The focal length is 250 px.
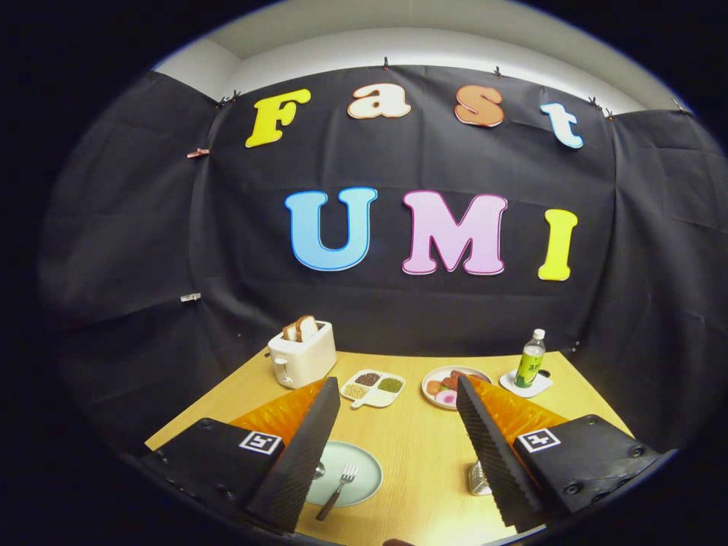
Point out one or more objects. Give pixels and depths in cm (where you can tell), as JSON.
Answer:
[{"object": "plate", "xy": [365, 474]}, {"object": "table", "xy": [410, 447], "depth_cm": 40.0}, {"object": "spoon", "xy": [319, 471]}, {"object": "wire cutlery holder", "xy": [478, 479]}]

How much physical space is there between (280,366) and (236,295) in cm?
54.1

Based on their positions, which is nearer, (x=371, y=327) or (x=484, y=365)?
(x=484, y=365)

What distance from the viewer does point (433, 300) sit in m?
0.858

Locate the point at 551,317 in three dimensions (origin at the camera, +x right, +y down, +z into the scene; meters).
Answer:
(0.764, 0.206, 0.795)

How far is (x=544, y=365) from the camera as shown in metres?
0.652

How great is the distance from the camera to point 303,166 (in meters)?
0.847

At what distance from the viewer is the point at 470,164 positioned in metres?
0.751

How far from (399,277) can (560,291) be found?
66.8 centimetres

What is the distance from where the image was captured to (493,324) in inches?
32.98

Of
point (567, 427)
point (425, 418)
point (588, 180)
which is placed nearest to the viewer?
point (567, 427)

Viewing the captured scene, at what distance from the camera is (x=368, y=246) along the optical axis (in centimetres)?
86.1

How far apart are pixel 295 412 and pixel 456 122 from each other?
1032 mm

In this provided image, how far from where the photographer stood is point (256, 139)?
85.6 centimetres

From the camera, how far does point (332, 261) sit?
89.3 cm

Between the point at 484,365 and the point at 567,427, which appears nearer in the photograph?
the point at 567,427

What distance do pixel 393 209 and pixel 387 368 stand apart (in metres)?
0.623

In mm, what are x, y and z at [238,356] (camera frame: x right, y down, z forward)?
(-634, 450, 1050)
